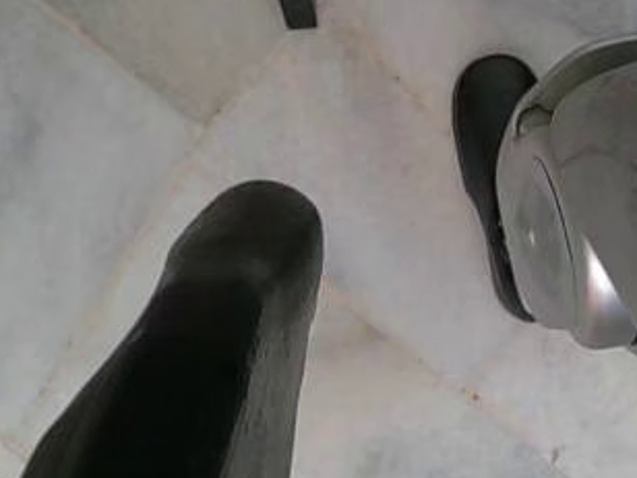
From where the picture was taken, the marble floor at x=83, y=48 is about 603 millimeters away.
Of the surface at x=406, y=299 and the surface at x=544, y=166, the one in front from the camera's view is the surface at x=544, y=166.
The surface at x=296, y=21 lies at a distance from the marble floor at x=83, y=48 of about 152 millimeters.
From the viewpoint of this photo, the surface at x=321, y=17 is 577 millimeters away.
